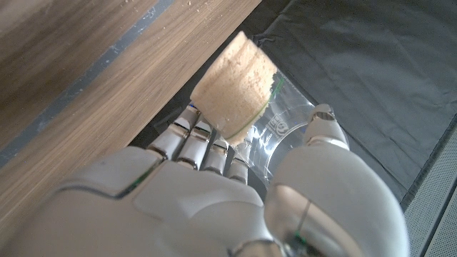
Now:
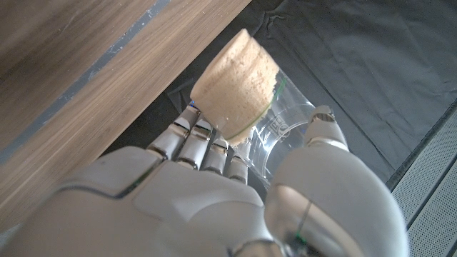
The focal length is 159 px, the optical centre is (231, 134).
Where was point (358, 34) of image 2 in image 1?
[350, 51]
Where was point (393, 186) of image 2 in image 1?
[405, 208]
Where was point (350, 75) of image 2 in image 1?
[346, 92]
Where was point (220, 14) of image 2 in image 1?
[205, 41]
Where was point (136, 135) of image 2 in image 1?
hidden
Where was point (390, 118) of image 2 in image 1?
[394, 134]
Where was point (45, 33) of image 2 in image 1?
out of view
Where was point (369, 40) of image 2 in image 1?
[362, 56]
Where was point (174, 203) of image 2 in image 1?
moved
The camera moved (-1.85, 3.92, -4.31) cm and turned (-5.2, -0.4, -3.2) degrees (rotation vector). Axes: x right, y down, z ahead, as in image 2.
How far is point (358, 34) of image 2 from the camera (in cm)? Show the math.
Same point in image 1: (350, 51)
Lens distortion: small, but non-square pixels can throw off triangulation
Depth ~ 59.6 cm
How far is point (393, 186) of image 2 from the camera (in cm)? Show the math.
Same point in image 1: (405, 208)
Lens distortion: small, but non-square pixels can throw off triangulation
Depth ~ 65.1 cm
